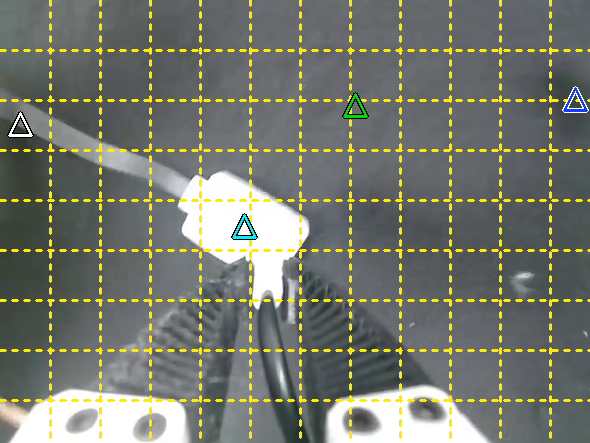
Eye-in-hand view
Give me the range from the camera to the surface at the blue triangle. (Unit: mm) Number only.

191

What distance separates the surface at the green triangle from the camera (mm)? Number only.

190

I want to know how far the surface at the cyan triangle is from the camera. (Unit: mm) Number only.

159

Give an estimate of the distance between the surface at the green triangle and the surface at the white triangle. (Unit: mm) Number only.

152

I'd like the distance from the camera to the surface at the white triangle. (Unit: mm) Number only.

190

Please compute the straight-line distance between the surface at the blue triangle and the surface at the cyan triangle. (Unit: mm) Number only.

162

